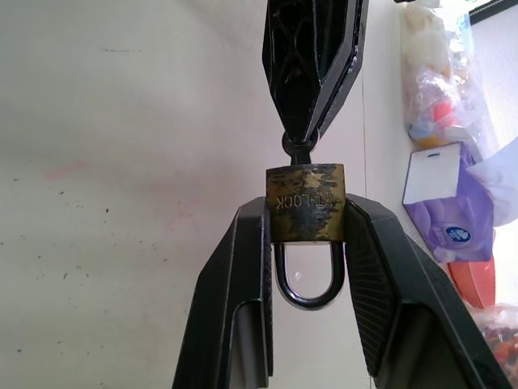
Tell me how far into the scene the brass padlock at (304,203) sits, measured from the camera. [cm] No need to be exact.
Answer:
9 cm
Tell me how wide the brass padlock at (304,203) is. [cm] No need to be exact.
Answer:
2 cm
